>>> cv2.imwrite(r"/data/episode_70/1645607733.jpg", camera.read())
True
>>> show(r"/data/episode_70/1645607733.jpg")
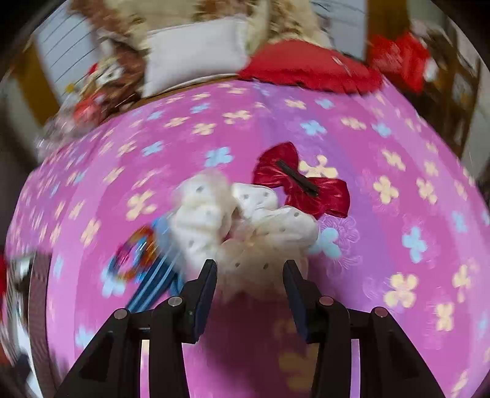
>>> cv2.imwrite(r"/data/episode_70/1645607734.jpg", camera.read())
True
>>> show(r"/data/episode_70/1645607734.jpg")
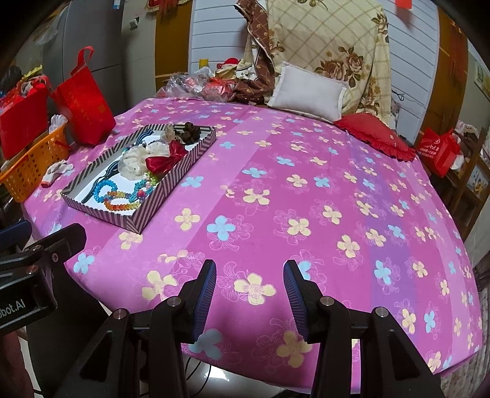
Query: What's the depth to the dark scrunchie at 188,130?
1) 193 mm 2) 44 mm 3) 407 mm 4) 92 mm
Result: 3) 407 mm
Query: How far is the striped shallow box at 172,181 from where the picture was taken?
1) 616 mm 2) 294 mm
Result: 2) 294 mm
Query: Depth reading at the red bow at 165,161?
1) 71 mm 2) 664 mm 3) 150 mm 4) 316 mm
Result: 4) 316 mm
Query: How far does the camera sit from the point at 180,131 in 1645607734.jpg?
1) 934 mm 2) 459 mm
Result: 2) 459 mm
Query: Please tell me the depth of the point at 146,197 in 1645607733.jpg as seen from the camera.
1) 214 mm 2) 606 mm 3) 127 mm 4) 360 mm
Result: 1) 214 mm
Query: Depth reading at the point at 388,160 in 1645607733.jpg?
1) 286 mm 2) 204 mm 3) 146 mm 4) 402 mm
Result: 2) 204 mm
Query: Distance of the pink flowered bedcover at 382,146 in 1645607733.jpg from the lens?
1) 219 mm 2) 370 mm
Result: 1) 219 mm
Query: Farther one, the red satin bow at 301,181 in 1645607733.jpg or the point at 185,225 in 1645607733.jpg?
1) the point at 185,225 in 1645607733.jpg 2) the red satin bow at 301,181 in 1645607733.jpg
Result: 2) the red satin bow at 301,181 in 1645607733.jpg
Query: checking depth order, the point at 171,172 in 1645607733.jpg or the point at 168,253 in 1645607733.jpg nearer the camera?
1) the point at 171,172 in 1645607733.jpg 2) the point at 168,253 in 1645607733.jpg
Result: 2) the point at 168,253 in 1645607733.jpg
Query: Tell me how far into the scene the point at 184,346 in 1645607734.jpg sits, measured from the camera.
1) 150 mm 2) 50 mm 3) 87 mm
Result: 1) 150 mm
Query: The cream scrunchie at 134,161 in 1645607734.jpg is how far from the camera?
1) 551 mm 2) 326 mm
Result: 2) 326 mm
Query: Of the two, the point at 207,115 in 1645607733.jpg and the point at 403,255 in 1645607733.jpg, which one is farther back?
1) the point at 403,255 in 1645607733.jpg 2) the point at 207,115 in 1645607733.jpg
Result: 2) the point at 207,115 in 1645607733.jpg
